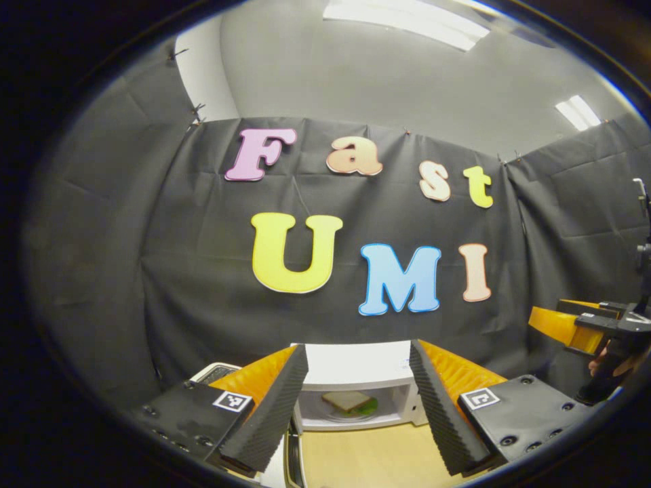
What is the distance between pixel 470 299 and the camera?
79.9 cm

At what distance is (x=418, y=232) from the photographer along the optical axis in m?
0.87

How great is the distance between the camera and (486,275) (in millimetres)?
835

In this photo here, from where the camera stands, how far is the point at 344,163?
36.13 inches

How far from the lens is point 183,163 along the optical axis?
838 mm

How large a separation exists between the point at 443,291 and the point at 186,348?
1132mm

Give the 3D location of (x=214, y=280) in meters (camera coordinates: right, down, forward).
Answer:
(-0.426, 0.150, 0.740)

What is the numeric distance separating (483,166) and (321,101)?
1838 millimetres

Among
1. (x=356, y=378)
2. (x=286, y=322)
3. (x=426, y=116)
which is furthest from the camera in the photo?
(x=426, y=116)

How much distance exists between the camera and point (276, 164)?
0.90 metres

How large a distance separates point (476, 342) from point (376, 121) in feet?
8.19

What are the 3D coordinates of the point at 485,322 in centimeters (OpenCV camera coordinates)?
(74.7, 42.7, 75.8)

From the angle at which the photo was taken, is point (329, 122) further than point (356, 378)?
Yes

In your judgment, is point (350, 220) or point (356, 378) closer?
point (356, 378)

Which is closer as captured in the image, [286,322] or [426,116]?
[286,322]

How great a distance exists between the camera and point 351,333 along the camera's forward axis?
75.9cm

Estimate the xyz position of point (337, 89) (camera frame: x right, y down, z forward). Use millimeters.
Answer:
(44, -1842, 1734)

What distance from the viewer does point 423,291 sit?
0.82 meters

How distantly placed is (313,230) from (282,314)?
377mm

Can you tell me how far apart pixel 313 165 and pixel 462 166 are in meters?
0.83

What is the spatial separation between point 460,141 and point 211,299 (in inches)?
113.83

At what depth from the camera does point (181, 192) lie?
2.631ft

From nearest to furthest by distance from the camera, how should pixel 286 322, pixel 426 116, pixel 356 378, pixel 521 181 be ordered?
pixel 356 378 → pixel 286 322 → pixel 521 181 → pixel 426 116
